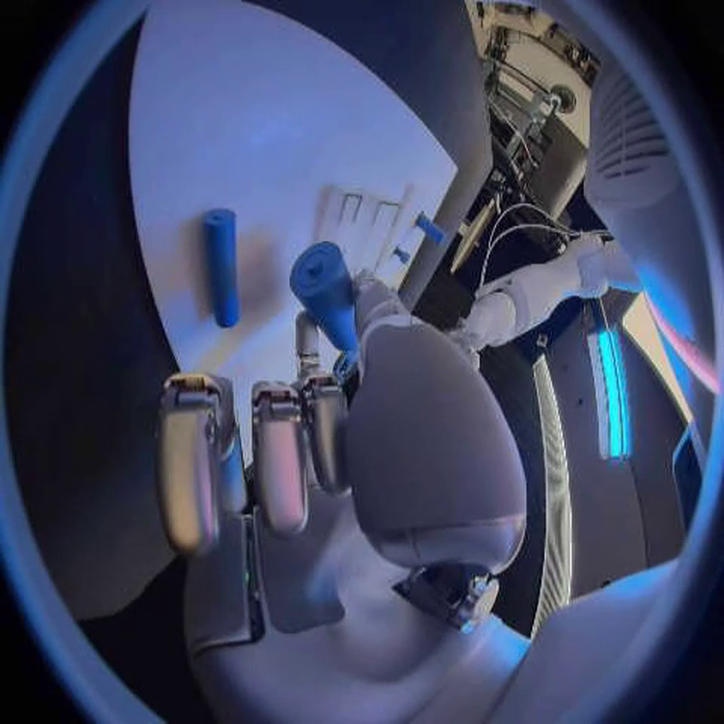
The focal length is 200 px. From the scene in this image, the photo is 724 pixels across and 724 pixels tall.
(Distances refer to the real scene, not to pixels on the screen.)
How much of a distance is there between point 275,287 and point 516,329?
44.2 cm

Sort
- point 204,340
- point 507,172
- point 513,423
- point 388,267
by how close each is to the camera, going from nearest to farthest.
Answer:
point 204,340, point 388,267, point 507,172, point 513,423

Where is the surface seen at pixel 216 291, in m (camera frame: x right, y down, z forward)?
(-0.069, -0.027, 0.082)

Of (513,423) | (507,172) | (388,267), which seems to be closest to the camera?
(388,267)

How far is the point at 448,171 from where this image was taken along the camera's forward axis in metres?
0.240

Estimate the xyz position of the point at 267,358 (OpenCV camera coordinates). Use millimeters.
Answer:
(-83, -2, 175)

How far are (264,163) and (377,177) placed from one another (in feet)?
0.342

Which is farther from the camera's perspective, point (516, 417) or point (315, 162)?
point (516, 417)

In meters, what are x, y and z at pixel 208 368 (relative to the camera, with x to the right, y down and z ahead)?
(-0.103, 0.004, 0.118)

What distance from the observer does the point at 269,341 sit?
0.535 ft

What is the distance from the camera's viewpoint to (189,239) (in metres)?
0.065

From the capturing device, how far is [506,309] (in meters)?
0.333

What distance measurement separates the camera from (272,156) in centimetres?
7.3

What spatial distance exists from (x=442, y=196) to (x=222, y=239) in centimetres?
34.8

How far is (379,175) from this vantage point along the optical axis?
0.143 meters

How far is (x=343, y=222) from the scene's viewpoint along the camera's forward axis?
0.133m

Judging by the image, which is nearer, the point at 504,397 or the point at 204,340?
the point at 204,340

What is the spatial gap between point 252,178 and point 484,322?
0.413m

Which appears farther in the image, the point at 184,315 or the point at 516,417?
the point at 516,417

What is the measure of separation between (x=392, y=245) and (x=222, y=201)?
8.29 inches

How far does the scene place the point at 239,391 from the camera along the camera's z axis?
163 mm

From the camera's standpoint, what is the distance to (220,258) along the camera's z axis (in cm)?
7.2

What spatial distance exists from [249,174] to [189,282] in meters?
0.051
